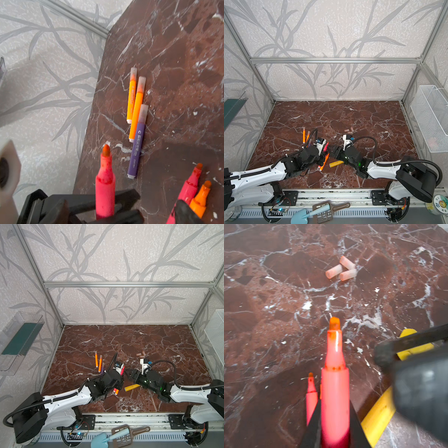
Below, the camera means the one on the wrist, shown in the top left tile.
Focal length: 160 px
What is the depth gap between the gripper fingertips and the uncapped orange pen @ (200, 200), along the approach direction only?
Around 5 cm.
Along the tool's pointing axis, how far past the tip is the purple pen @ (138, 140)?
Around 18 cm.
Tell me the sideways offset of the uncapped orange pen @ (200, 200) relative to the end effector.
Right: 9 cm.
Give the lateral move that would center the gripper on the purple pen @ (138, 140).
Right: 4 cm.
